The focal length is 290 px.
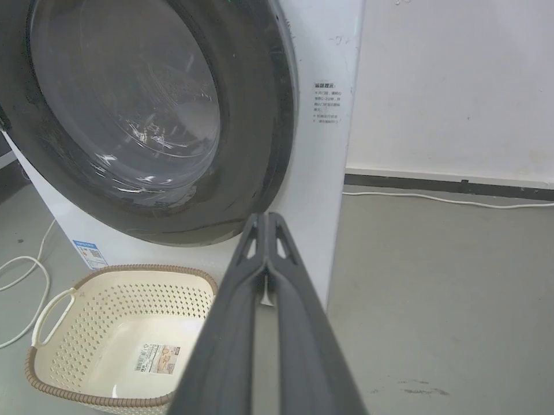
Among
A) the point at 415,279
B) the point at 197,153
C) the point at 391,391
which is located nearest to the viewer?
the point at 197,153

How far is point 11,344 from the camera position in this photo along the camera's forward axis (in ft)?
1.92

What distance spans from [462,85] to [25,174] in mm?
1646

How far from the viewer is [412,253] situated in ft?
2.52

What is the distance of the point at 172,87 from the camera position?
0.39 meters

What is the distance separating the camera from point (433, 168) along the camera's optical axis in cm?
91.4

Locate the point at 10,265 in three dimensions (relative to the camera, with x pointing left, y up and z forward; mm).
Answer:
(806, -176, 783)

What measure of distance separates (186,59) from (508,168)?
96.1cm

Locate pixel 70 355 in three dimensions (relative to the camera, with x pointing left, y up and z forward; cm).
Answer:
(38.8, -27.9, 49.7)

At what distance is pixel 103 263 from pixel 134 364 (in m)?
0.26

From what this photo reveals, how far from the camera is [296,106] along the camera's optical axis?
309 millimetres

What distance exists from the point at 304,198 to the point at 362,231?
0.48 m

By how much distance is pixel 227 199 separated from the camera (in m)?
0.39

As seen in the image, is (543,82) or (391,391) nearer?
(391,391)

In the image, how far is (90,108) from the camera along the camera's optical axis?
44.1 centimetres

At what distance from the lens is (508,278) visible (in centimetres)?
69.1

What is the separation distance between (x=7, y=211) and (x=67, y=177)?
0.88 metres

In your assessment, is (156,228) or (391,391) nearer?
(156,228)

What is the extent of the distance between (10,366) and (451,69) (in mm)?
1261

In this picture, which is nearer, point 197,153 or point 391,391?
point 197,153

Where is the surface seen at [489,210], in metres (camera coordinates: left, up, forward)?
(-0.642, -0.009, 0.881)

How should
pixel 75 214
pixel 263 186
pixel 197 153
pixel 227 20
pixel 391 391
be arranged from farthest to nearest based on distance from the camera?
pixel 75 214, pixel 391 391, pixel 197 153, pixel 263 186, pixel 227 20

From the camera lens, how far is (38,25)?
0.34m
